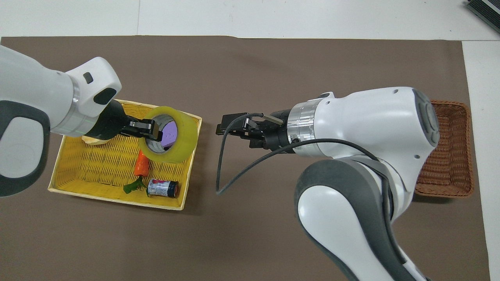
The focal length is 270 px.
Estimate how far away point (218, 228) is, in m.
0.846
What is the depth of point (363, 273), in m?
0.268
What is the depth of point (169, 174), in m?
0.856
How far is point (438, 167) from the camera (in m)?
0.858
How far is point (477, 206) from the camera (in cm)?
85.4
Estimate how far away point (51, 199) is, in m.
0.844
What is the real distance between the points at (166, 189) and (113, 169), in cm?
20.1
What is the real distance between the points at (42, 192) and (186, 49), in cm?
65.3
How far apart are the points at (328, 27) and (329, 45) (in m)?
0.067
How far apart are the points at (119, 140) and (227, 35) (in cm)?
50.3
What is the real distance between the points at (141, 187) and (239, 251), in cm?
36.3
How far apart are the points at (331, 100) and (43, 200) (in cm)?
93.3
